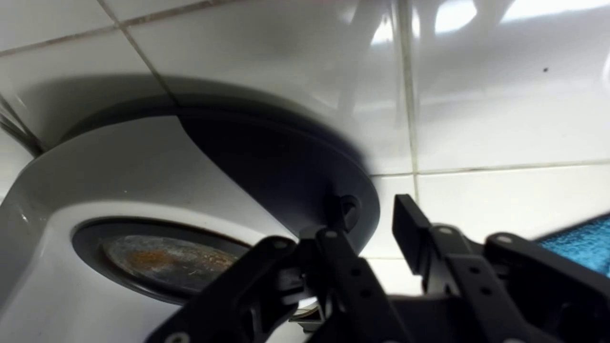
the blue cloth seen at (x=578, y=243) depth (from camera)	210 mm.
the small switch seen at (x=350, y=214) depth (from camera)	175 mm.
pixel (x=287, y=73) depth (from camera)	151 mm.
pixel (x=381, y=319) depth (from camera)	77 mm.
pixel (x=352, y=192) depth (from camera)	182 mm.
pixel (x=168, y=184) depth (from camera)	162 mm.
